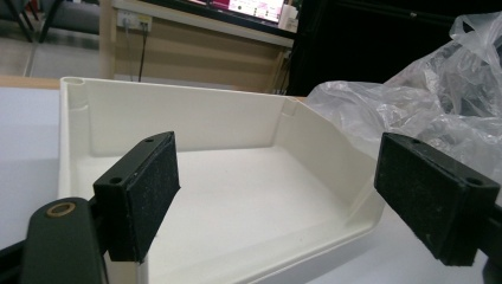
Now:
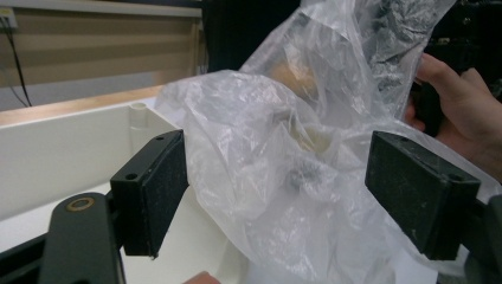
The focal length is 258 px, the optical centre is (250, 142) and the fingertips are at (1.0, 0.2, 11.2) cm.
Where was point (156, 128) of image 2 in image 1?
[301, 117]
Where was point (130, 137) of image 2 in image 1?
[278, 121]
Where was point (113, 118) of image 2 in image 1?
[269, 103]
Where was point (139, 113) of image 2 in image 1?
[291, 104]
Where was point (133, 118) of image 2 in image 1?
[285, 107]
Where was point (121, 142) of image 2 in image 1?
[268, 123]
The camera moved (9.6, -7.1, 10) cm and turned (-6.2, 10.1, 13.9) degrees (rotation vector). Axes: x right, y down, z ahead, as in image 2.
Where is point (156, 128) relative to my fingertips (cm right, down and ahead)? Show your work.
Match in image 1: (301, 117)
Lens distortion: small
Corrected for the turn = (301, 117) rotated by (6.2, -10.1, -13.9) degrees = (245, 83)
Disparity in x = 245 - 156 = 89 px
Pixels from centre = 245 - 250 = -5 px
Depth = (focal length × move right - pixels from centre × move ahead) / disparity = (258 × 9.6 - (-5) × 10) / 89 = (2476.8 - (-50)) / 89 = 2526.8 / 89 = 28.4 cm
Right of the camera = (x - centre x) × depth / focal length = (156 - 250) × 28.4 / 258 = -10.3 cm
Down from the camera = (y - centre y) × depth / focal length = (128 - 142) × 28.4 / 258 = -1.5 cm
Offset = (right, down, depth) - fingertips = (-10.3, -1.5, 28.4) - (1.0, 0.2, 11.2) = (-11.3, -1.7, 17.2) cm
Between the fingers? no
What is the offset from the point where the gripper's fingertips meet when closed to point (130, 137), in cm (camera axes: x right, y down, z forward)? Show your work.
Match in image 1: (278, 121)
Lens distortion: small
Corrected for the turn = (278, 121) rotated by (6.2, -10.1, -13.9) degrees = (223, 92)
Disparity in x = 223 - 130 = 93 px
Pixels from centre = 223 - 250 = -27 px
Depth = (focal length × move right - pixels from centre × move ahead) / disparity = (258 × 9.6 - (-27) × 10) / 93 = (2476.8 - (-270)) / 93 = 2746.8 / 93 = 29.5 cm
Right of the camera ≈ -13.9 cm
Down from the camera ≈ -0.5 cm
Offset = (right, down, depth) - fingertips = (-13.9, -0.5, 29.5) - (1.0, 0.2, 11.2) = (-14.9, -0.7, 18.3) cm
Between the fingers? no
